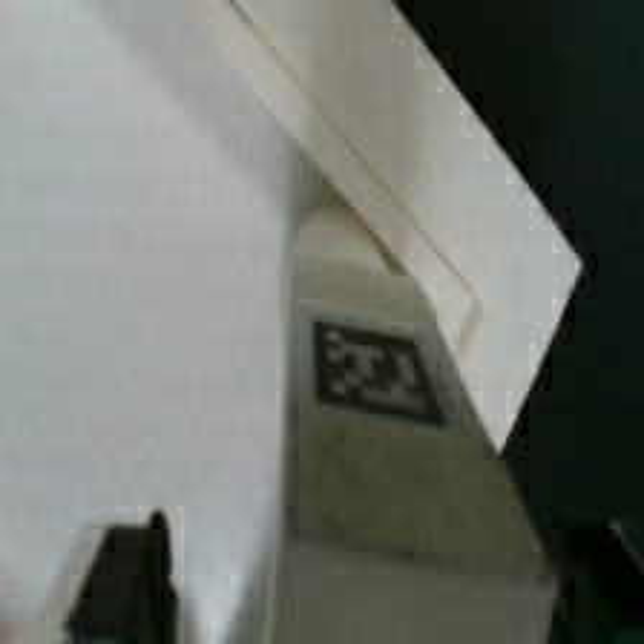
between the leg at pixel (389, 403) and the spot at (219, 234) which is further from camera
the spot at (219, 234)
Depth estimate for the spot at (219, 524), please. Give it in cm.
15.3 centimetres
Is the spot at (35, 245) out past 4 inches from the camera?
yes
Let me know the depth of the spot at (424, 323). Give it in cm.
9.3 centimetres
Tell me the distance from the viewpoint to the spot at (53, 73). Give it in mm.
122 millimetres
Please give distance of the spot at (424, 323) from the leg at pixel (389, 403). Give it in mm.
27 millimetres
